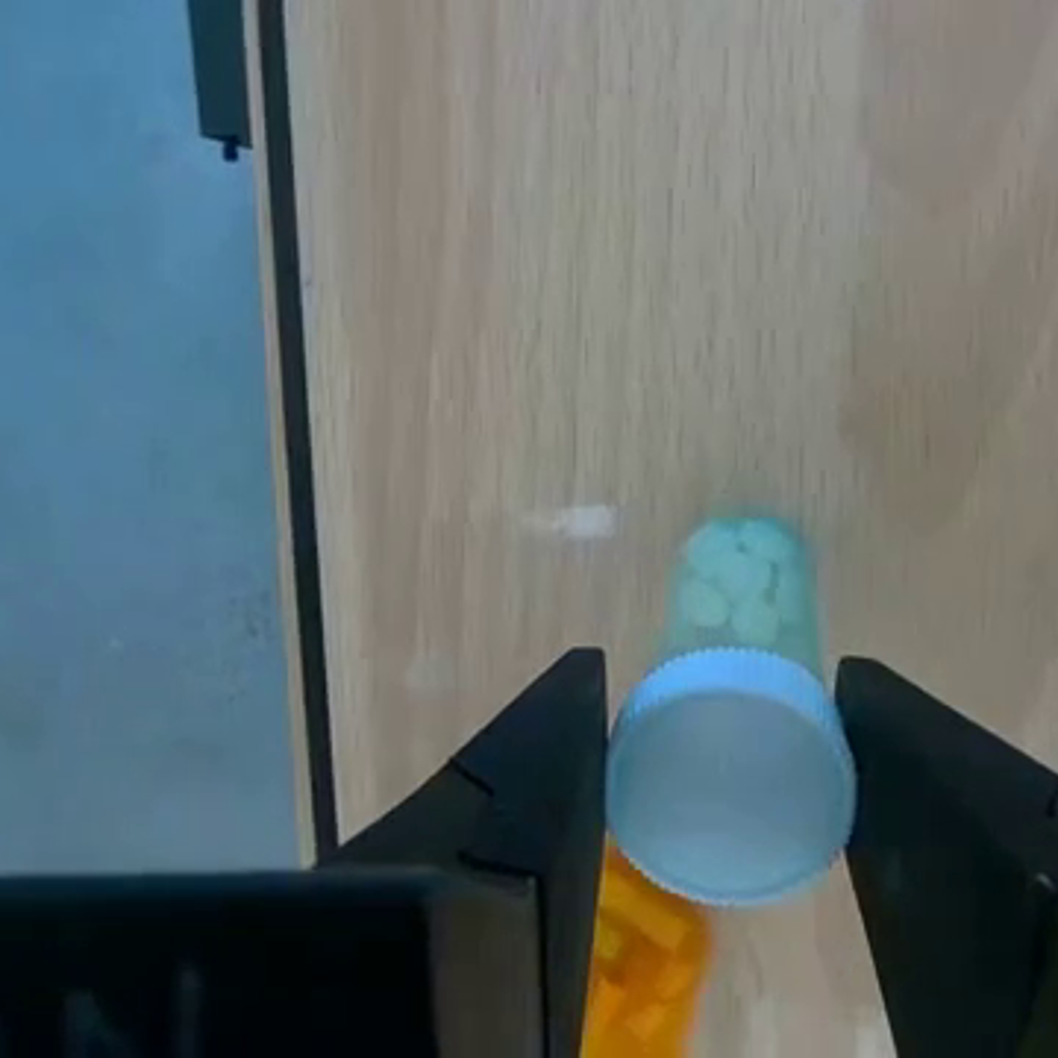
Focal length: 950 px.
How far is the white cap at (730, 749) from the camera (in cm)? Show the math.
Actual span ≈ 2.5 cm
Opposite edges: (730, 650), (730, 903)
Apparent span = 903 - 650 = 253 px
Depth = focal length * actual span / apparent span = 950 * 2.5 / 253 = 9.4 cm
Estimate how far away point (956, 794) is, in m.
0.070
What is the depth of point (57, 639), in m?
1.358
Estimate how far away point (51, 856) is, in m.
1.457
